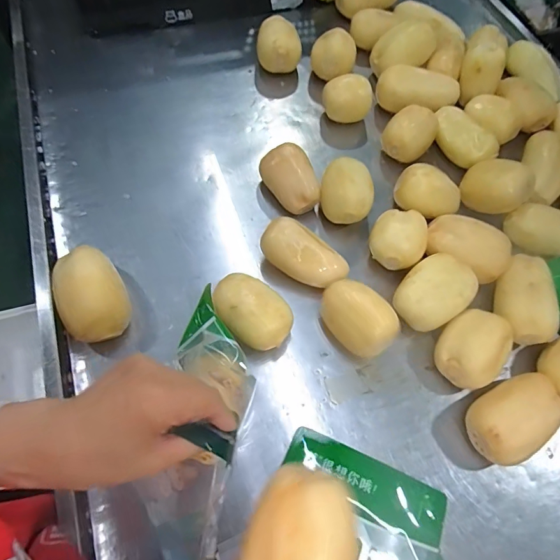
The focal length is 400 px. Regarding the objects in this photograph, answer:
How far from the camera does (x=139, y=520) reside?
463 millimetres

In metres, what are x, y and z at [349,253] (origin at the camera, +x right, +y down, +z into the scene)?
(0.120, -0.045, 0.680)

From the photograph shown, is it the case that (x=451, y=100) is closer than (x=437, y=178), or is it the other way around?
(x=437, y=178)

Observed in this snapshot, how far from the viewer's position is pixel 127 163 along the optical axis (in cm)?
69.2

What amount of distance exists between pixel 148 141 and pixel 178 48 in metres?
0.280

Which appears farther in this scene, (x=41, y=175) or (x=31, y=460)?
(x=41, y=175)

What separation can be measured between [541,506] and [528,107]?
2.171 feet

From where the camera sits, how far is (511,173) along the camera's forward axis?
2.024 feet

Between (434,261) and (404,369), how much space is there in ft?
0.527

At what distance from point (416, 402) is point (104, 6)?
93.5 cm

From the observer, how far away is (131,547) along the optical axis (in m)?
0.449

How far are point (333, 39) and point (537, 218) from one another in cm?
49.9

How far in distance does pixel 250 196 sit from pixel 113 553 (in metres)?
0.530

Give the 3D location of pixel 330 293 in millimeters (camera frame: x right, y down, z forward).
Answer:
(71, 18, 556)

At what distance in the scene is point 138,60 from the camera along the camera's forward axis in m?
0.825

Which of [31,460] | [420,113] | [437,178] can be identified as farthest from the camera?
[420,113]

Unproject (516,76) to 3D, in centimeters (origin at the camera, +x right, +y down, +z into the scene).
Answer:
(46.1, -39.8, 77.3)

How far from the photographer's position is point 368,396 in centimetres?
54.3

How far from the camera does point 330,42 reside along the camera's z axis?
771mm

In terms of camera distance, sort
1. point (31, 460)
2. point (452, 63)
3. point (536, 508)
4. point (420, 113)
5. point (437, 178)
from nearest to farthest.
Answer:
point (31, 460)
point (536, 508)
point (437, 178)
point (420, 113)
point (452, 63)

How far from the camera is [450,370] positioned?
524 millimetres

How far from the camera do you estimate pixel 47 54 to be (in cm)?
79.8
